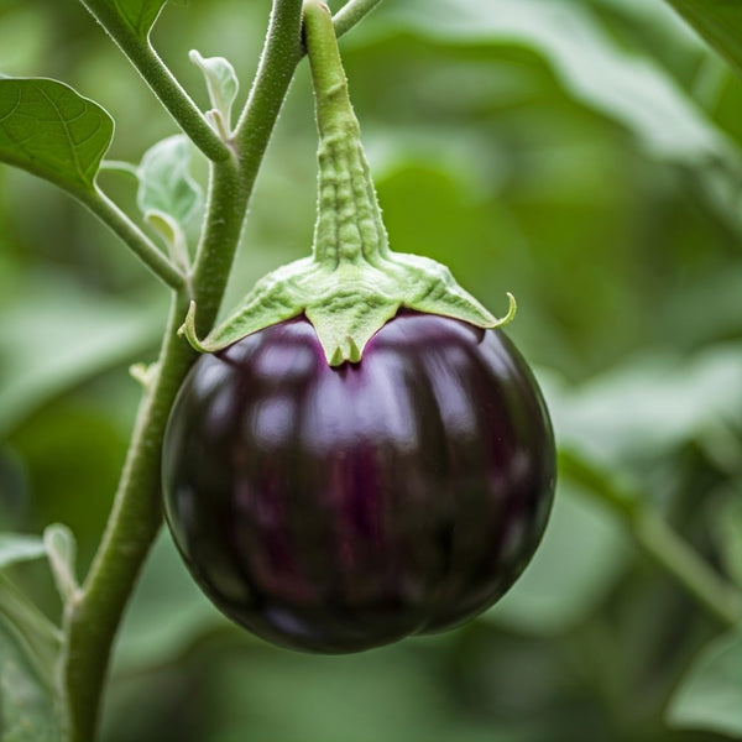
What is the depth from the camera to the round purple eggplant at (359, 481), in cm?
63.0
